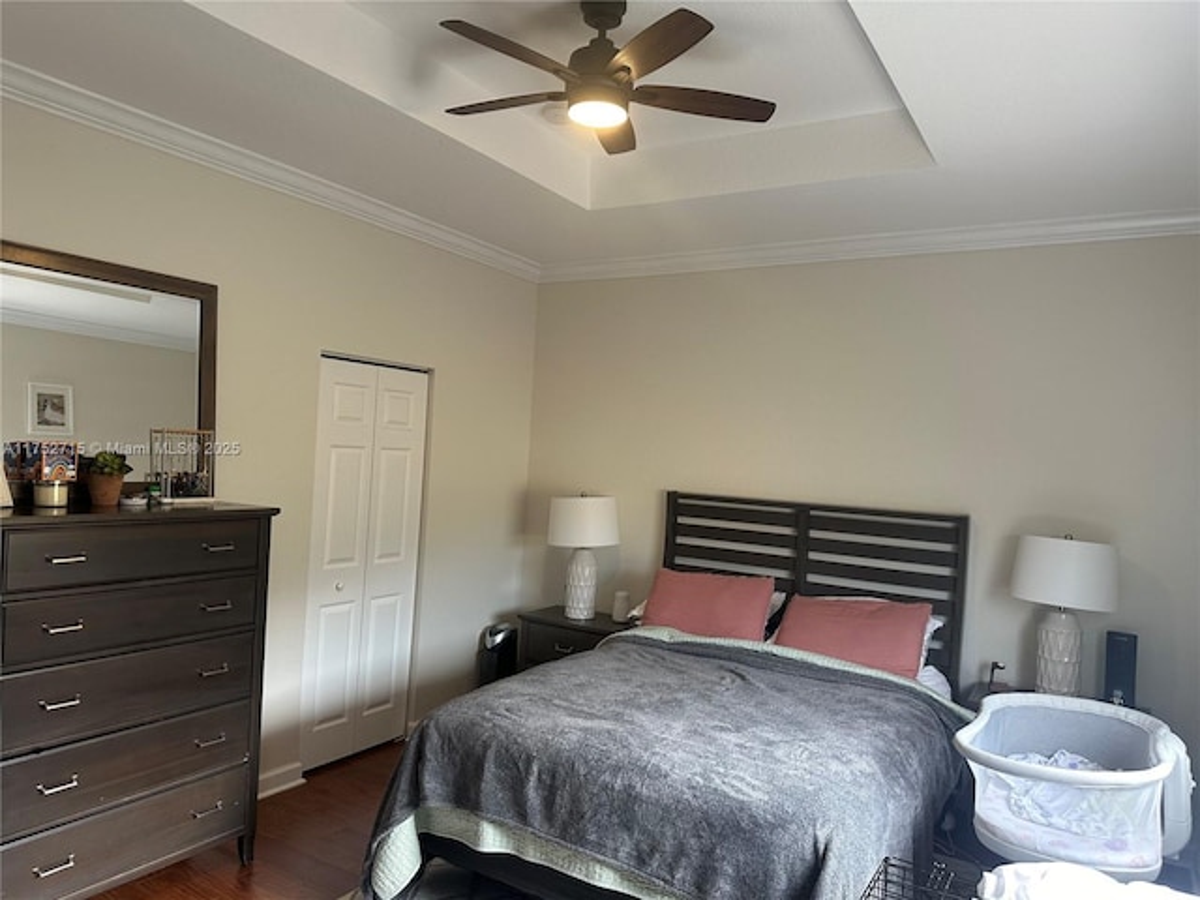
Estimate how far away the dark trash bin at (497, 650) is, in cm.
456.2
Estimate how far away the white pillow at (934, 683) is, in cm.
344.3
